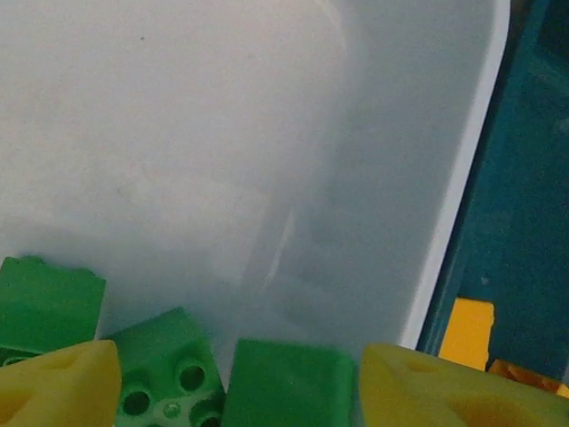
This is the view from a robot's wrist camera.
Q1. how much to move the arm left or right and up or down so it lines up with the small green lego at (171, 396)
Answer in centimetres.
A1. 1.8 left and 2.8 down

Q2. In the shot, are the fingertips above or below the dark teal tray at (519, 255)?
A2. below

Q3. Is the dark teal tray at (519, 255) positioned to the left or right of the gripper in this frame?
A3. right

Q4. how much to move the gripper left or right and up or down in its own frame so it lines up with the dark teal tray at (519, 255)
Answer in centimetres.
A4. 13.4 right and 4.4 down

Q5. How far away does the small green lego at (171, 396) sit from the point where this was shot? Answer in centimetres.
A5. 11.9

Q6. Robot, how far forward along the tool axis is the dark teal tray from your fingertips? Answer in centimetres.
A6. 10.9

